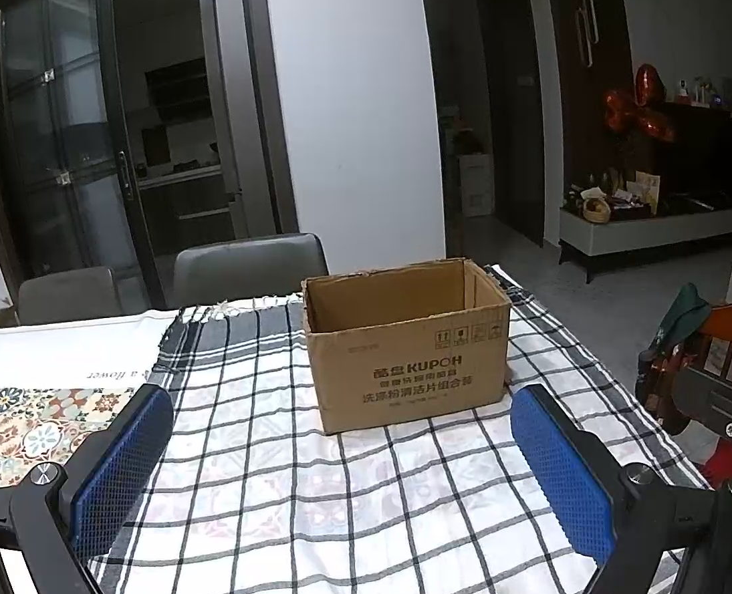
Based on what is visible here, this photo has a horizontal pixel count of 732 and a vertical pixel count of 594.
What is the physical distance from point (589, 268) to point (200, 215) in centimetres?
310.3

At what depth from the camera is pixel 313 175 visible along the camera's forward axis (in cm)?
151.6

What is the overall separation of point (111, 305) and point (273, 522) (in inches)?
29.63

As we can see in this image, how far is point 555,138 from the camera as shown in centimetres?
243.7

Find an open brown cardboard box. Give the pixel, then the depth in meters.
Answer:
(407, 351), 0.447 meters

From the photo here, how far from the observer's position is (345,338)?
1.407 feet

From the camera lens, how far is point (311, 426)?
0.51m

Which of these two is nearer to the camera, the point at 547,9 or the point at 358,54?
the point at 358,54

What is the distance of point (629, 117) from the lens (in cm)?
210.5

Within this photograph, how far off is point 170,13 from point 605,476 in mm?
4087

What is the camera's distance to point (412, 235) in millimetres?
1673

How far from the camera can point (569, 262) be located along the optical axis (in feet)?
8.62

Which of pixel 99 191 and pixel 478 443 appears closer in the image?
pixel 478 443

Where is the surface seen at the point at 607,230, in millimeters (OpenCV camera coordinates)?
(1463, -377, 2153)

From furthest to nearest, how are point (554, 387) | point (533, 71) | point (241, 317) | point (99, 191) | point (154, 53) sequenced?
point (154, 53) > point (533, 71) > point (99, 191) > point (241, 317) > point (554, 387)

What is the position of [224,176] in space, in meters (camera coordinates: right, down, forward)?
(-0.642, -0.549, 1.742)

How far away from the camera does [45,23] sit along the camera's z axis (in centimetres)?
111.0

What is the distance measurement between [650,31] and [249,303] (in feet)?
10.63
